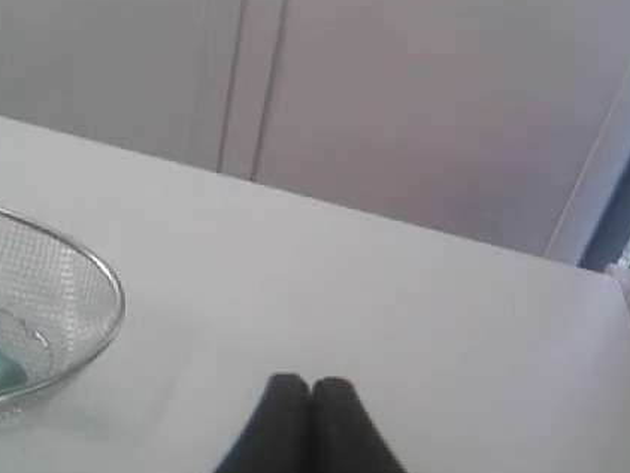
Question: Let me know the depth of the point at column 451, row 81. Measure in cm.
Answer: Somewhere near 113.1 cm.

Question: Let me know the depth of the point at column 347, row 5. Measure in cm.
Answer: Somewhere near 110.5 cm.

Question: Let me know the depth of the point at column 69, row 333. Measure in cm.
Answer: Somewhere near 56.9 cm.

Question: Let me know the depth of the point at column 468, row 149. Measure in cm.
Answer: Somewhere near 117.7 cm.

